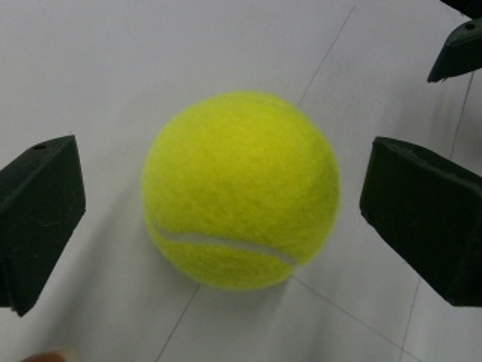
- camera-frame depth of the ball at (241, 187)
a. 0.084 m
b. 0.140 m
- a. 0.084 m
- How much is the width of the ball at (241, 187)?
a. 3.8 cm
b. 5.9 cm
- b. 5.9 cm
